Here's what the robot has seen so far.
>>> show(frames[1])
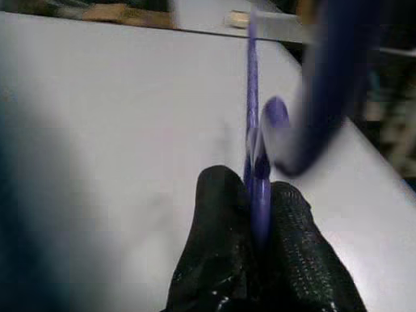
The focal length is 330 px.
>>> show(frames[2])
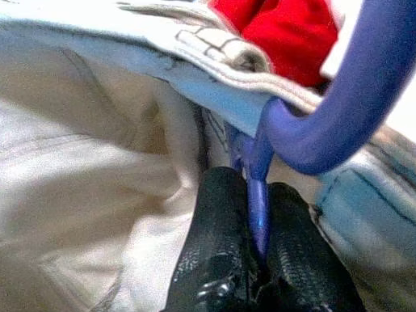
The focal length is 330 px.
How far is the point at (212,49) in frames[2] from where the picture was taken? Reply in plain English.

The point at (212,49) in frames[2] has a depth from the camera of 70 mm.

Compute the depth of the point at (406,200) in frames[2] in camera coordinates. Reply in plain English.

The z-distance from the camera to the point at (406,200) in frames[2] is 60 mm.

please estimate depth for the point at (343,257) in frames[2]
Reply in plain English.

The camera depth at the point at (343,257) in frames[2] is 77 mm.

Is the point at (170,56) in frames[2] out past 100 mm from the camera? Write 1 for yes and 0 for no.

0

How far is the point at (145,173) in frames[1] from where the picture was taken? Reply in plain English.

From the look of it, the point at (145,173) in frames[1] is 320 mm from the camera.

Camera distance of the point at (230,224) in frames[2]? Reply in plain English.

The range from the camera to the point at (230,224) in frames[2] is 67 mm.

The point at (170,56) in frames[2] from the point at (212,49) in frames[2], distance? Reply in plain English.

The direct distance between the point at (170,56) in frames[2] and the point at (212,49) in frames[2] works out to 12 mm.

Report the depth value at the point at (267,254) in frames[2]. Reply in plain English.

The range from the camera to the point at (267,254) in frames[2] is 66 mm.

